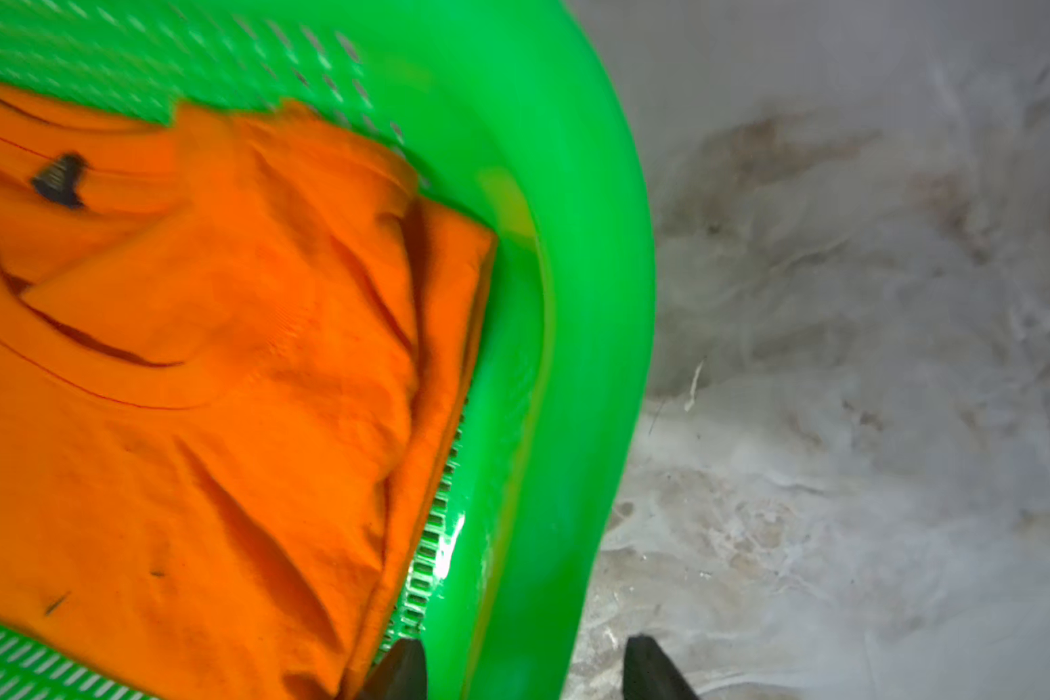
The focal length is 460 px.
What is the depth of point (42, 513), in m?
0.18
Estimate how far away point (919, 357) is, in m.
0.15
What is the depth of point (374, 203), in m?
0.13
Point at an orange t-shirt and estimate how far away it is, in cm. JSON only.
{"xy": [181, 365], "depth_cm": 16.1}
